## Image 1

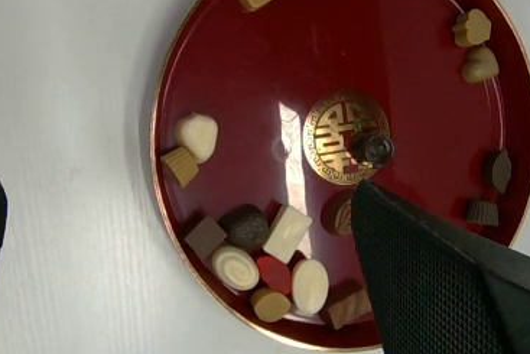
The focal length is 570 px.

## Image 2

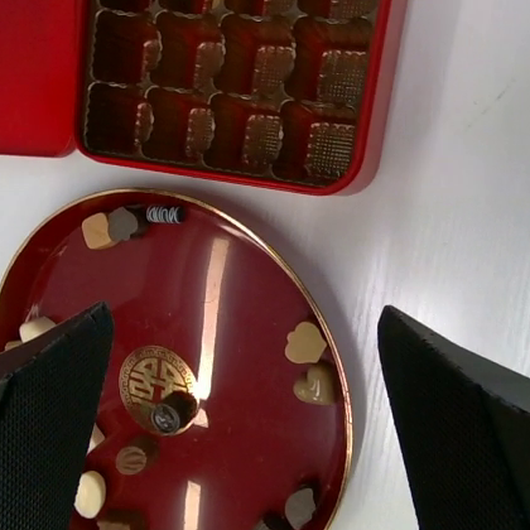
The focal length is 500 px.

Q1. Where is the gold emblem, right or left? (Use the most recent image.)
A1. left

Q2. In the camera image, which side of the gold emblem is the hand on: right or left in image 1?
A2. left

